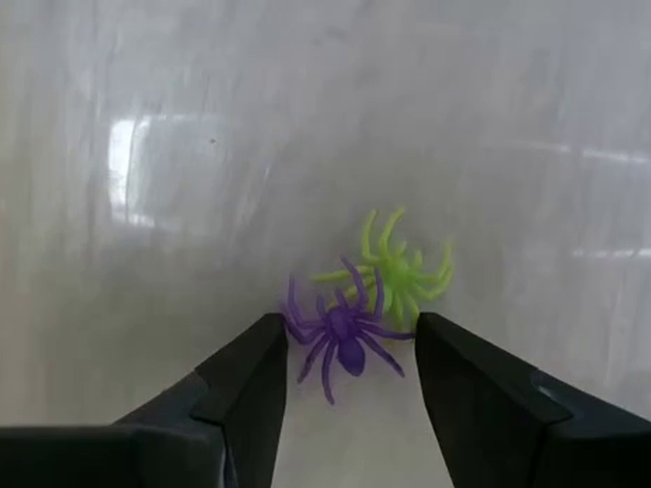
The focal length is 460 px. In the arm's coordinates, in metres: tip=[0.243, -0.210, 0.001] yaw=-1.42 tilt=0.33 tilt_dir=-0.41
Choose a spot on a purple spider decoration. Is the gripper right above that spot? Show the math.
Purple spider decoration: at (338, 326)
Where the gripper would land: (349, 335)
Gap right in the image: about -0.004 m
Gap up in the image: about 0.004 m
Image right, in the arm's axes = (cos(yaw), sin(yaw)) = (cos(-1.42), sin(-1.42)) = (0.150, -0.989)
Image up, in the arm's axes = (-sin(yaw), cos(yaw)) = (0.989, 0.150)
Move = gap right * image right + gap up * image up = -0.004 * (0.150, -0.989) + 0.004 * (0.989, 0.150) = (0.003, 0.005) m
New position = tip + move = (0.243, -0.210) + (0.003, 0.005) = (0.246, -0.205) m
Length of the move = sqrt(0.003^2 + 0.005^2) = 0.006 m
Lined up (within 0.02 m)? 0.006 < 0.02, so yes
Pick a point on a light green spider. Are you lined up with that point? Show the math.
Light green spider: at (397, 267)
Where the gripper would land: (349, 335)
Gap right in the image: about 0.011 m
Gap up in the image: about 0.017 m
Image right, in the arm's axes = (cos(yaw), sin(yaw)) = (cos(-1.42), sin(-1.42)) = (0.150, -0.989)
Image up, in the arm's axes = (-sin(yaw), cos(yaw)) = (0.989, 0.150)
Move = gap right * image right + gap up * image up = 0.011 * (0.150, -0.989) + 0.017 * (0.989, 0.150) = (0.018, -0.008) m
New position = tip + move = (0.243, -0.210) + (0.018, -0.008) = (0.261, -0.218) m
Length of the move = sqrt(0.018^2 + (-0.008)^2) = 0.01970 m
Lined up (within 0.02 m)? 0.01970 < 0.02, so yes
